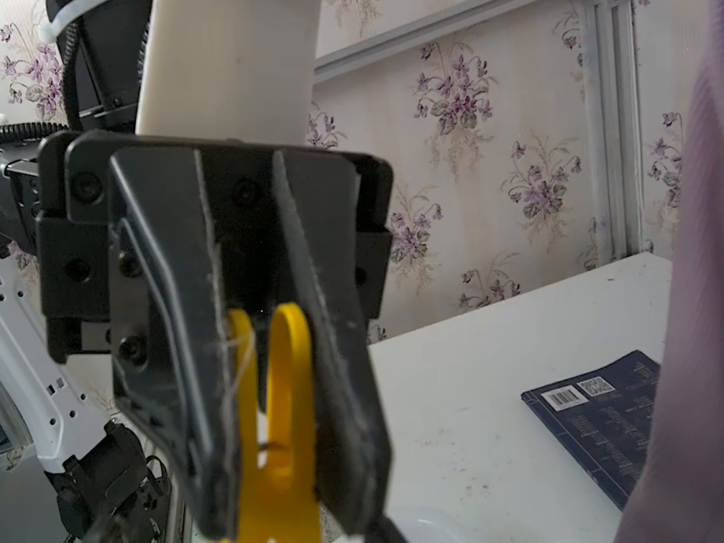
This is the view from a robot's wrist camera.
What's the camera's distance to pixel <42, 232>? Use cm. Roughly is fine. 13 centimetres
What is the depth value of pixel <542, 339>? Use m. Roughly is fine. 0.70 metres
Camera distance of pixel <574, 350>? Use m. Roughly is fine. 0.67 metres
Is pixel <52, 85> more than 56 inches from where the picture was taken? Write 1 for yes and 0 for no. 0
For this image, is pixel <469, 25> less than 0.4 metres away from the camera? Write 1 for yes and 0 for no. 0
